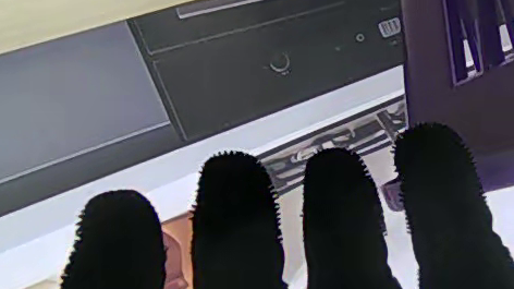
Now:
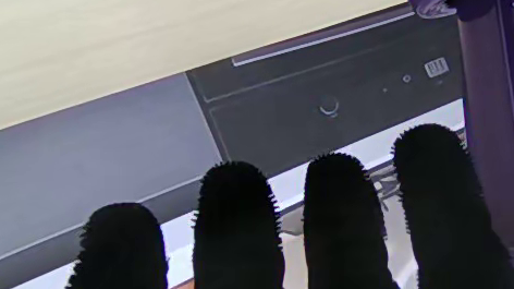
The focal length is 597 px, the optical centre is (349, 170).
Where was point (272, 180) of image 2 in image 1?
[219, 136]
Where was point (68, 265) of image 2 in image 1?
[2, 218]
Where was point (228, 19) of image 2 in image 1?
out of view
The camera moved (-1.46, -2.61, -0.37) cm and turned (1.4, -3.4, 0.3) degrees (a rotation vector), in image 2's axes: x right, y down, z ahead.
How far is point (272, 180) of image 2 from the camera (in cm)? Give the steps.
In image 1: (219, 136)
Lens distortion: small
Without the rotation = (219, 136) rotated by (-1.4, 3.4, -0.3) degrees = (256, 151)
Shift in y = 151 - 180 = -29 px
Pixels from centre = 151 - 170 = -19 px
Depth = (focal length × move down - pixels from centre × move ahead) / shift = (597 × (-2.61) - (-19) × (-0.37)) / (-29) = (-1558.17 - 7.03) / (-29) = -1565.2 / (-29) = 54.0 cm
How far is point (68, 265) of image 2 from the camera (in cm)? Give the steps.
In image 1: (2, 218)
Lens distortion: small
Without the rotation = (2, 218) rotated by (-1.4, 3.4, -0.3) degrees = (47, 233)
Shift in y = 233 - 265 = -32 px
Pixels from centre = 233 - 170 = 63 px
Depth = (focal length × move down - pixels from centre × move ahead) / shift = (597 × (-2.61) - 63 × (-0.37)) / (-32) = (-1558.17 - (-23.31)) / (-32) = -1534.86 / (-32) = 48.0 cm
